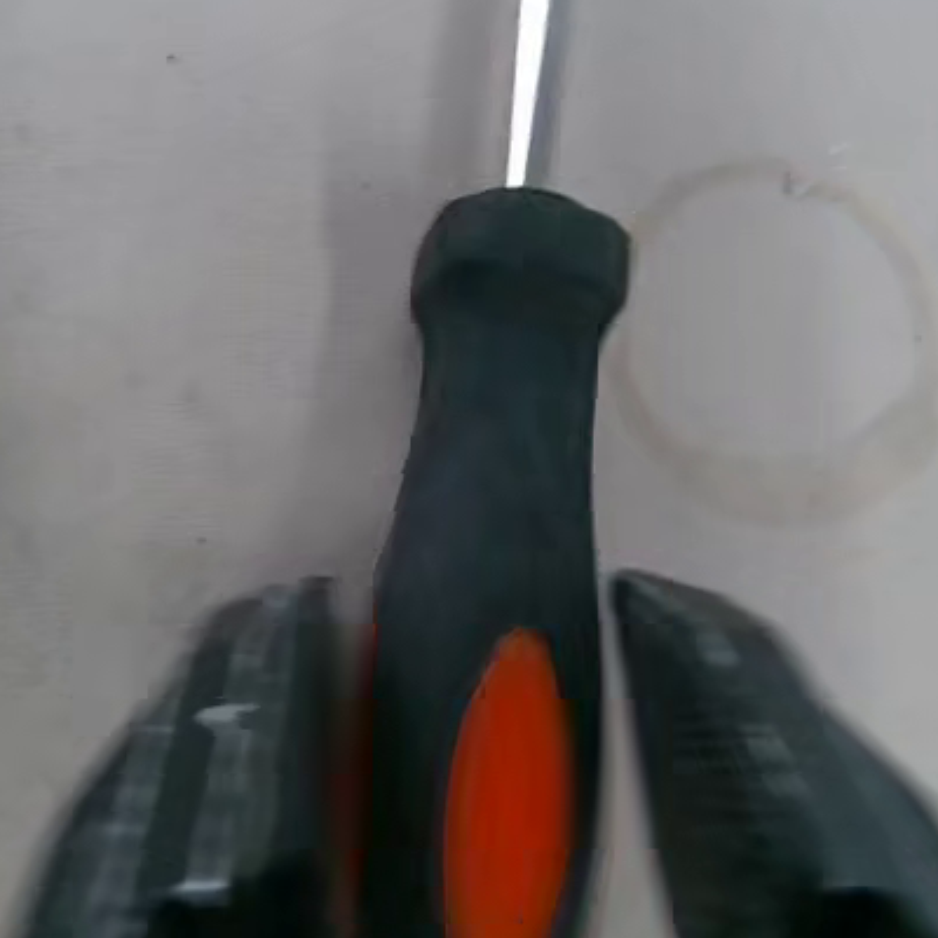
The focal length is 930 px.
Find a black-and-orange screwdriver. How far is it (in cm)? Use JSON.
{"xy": [498, 723], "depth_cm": 8.3}
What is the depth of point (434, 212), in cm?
11.6
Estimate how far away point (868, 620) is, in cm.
12.2
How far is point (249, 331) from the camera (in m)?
0.11
